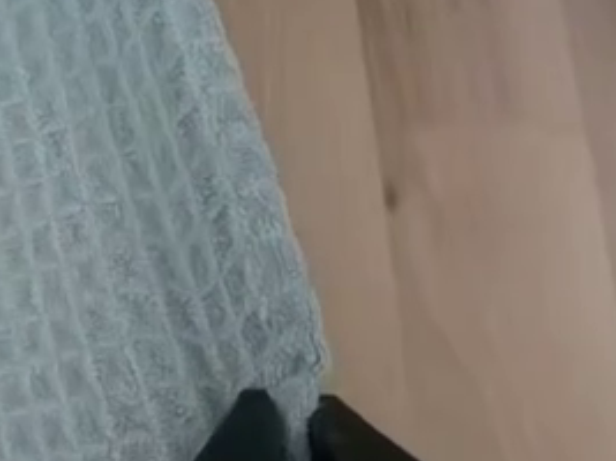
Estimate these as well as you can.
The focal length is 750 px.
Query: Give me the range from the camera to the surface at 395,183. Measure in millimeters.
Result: 163 millimeters
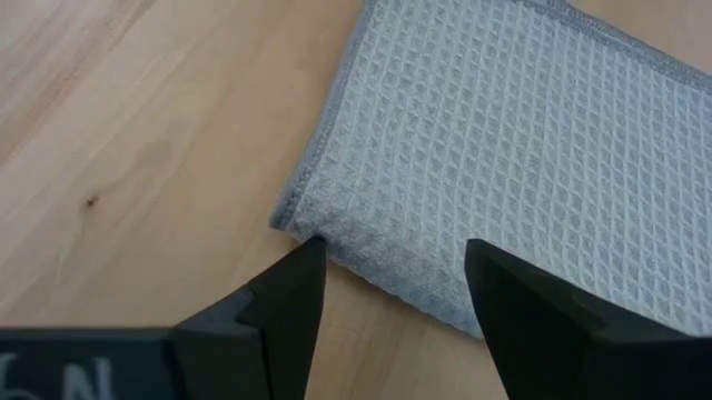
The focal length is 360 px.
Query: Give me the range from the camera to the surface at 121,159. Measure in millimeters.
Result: 130 millimeters
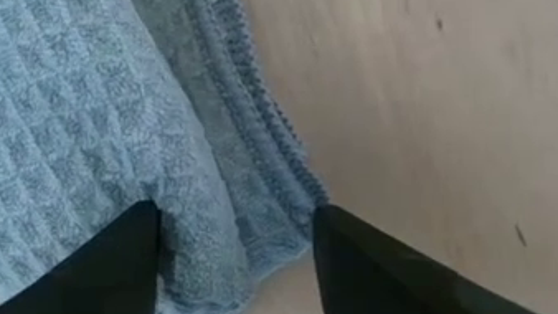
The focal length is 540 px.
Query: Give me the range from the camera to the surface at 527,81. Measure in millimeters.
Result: 122 millimeters
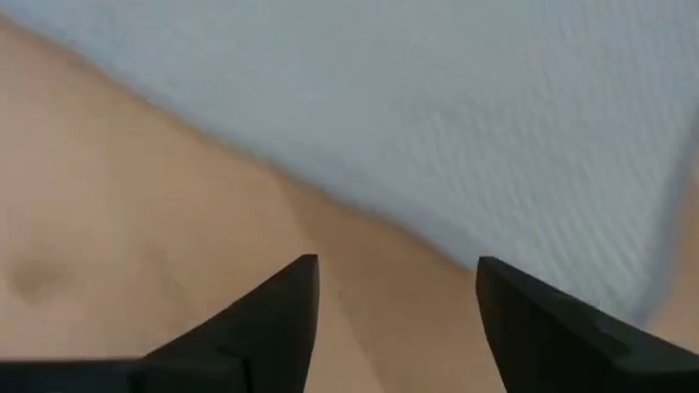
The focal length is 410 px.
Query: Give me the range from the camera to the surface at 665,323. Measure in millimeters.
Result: 148 millimeters
